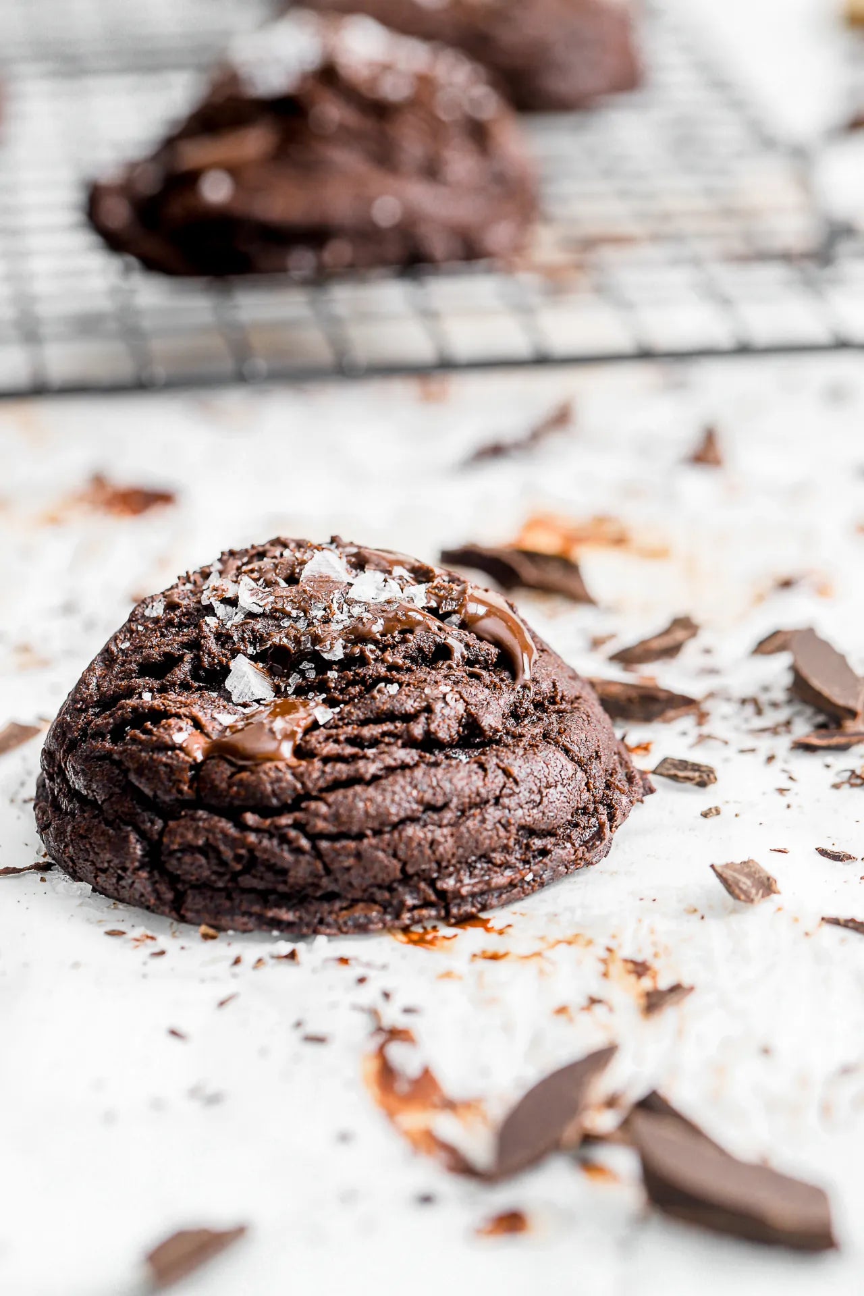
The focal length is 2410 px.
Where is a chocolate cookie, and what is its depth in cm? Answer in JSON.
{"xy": [327, 750], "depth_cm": 31.6}
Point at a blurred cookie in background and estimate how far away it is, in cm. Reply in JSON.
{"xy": [327, 161], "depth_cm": 49.7}
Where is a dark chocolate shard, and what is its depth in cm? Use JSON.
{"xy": [727, 1187], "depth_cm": 27.2}
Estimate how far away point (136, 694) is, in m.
0.327
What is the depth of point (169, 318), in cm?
50.6
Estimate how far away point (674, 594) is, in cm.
41.1
